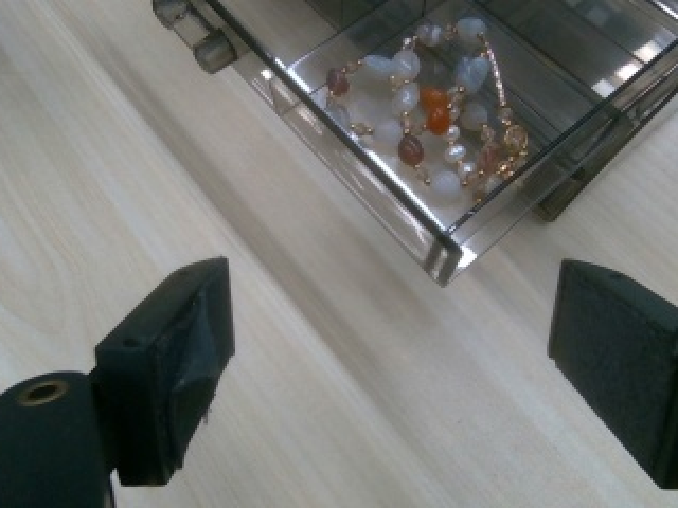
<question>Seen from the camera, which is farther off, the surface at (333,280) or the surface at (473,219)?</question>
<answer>surface at (333,280)</answer>
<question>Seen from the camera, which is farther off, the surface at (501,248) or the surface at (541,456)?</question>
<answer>surface at (501,248)</answer>
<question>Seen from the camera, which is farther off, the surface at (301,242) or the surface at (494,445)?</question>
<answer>surface at (301,242)</answer>
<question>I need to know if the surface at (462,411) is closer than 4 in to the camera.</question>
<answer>nope</answer>
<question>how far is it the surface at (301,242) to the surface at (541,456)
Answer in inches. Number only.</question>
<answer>5.2</answer>
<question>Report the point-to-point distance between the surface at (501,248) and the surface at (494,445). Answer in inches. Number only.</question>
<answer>3.3</answer>
